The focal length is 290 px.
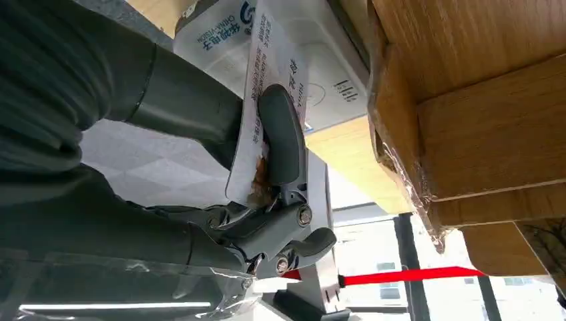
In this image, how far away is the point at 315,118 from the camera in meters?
0.22

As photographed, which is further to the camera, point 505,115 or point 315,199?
point 315,199

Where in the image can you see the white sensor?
(321,86)

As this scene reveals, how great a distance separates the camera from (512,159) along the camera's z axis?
11.3 cm

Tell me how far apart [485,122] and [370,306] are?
3.97m

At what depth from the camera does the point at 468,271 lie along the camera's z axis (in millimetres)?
1279

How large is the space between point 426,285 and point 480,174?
3.64 meters

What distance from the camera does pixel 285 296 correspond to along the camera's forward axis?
1.21 meters

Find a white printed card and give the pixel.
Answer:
[253, 100]

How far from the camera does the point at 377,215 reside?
136.80 inches

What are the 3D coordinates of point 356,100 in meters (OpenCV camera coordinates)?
(0.051, -0.043, 0.200)

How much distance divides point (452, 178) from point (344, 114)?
0.10 m

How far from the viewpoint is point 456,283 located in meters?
3.00

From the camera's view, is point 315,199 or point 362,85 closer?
point 362,85

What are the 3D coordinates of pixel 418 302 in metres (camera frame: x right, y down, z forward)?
(1.453, 1.501, 3.071)

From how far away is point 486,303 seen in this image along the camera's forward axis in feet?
9.12

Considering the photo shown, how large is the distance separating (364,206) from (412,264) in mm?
837

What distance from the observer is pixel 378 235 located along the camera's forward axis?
3.91 metres
